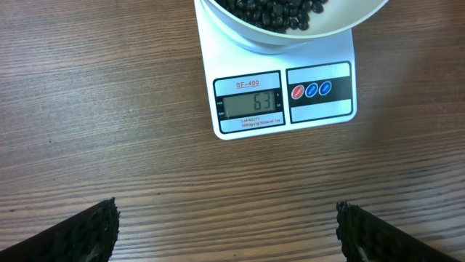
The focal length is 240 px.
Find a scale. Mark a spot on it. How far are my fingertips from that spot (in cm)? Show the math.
Where the fingertips would meet: at (230, 215), depth ≈ 9.5 cm
Scale: at (281, 87), depth ≈ 23.7 cm
Ahead = object depth - fingertip depth = 23.7 - 9.5 = 14.2 cm
Right of the fingertips ≈ 4.9 cm
Down from the fingertips ≈ -7.8 cm
Distance = sqrt(ahead^2 + right^2 + down^2) = sqrt(14.2^2 + 4.9^2 + (-7.8)^2) = 16.9 cm
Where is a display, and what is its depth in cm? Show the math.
Position in the image: (256, 102)
Edge pixels: (224, 108), (274, 100)
Apparent size = sqrt((274 - 224)^2 + (108 - 100)^2) = 51 px
True size ≈ 5.1 cm
Depth = focal length * true size / apparent size = 240 * 5.1 / 51 = 24.0 cm
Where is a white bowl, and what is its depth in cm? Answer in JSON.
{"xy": [346, 13], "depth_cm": 18.8}
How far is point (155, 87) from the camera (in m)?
0.250
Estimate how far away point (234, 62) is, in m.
0.231
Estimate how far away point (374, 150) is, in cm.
26.8
